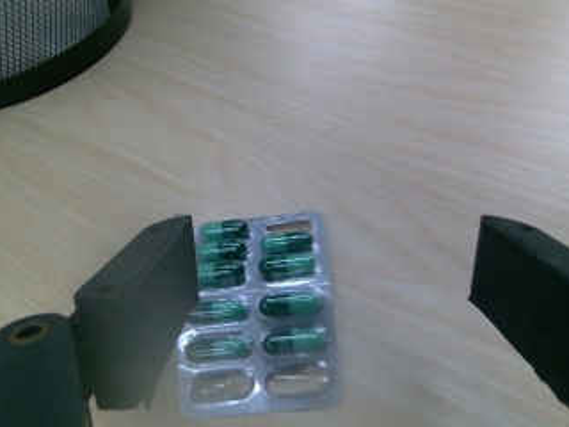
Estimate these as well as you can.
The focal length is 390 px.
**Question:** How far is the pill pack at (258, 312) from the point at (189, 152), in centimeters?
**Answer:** 10.7cm

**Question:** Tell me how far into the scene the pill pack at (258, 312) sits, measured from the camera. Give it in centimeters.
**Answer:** 14.1cm

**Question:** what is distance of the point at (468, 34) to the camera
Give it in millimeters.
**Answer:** 247mm

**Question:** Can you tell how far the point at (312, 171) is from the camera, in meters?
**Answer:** 0.194m

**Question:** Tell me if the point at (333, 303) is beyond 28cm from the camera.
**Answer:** nope

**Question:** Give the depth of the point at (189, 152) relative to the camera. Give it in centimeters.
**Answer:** 21.1cm

